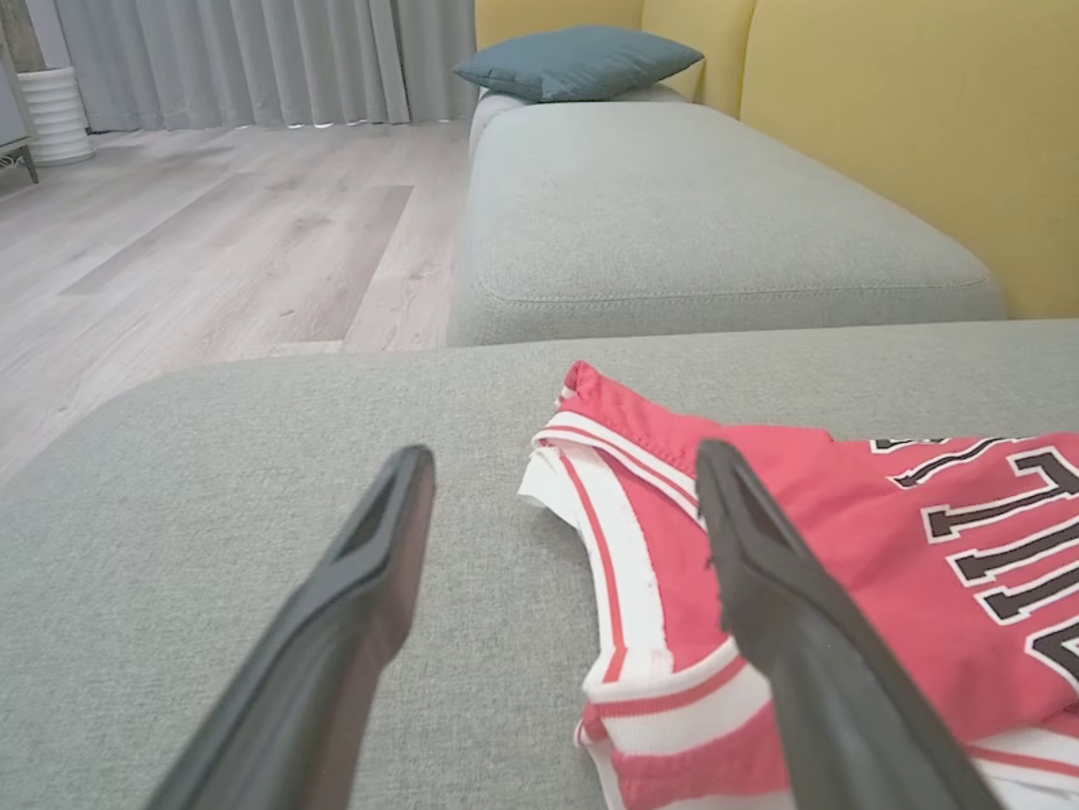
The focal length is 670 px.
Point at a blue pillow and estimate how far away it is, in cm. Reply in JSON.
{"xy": [576, 59], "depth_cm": 156.5}
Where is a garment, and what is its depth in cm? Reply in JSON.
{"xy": [912, 579], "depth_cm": 22.1}
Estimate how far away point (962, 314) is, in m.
0.640
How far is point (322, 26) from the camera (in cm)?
319.7
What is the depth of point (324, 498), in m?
0.307
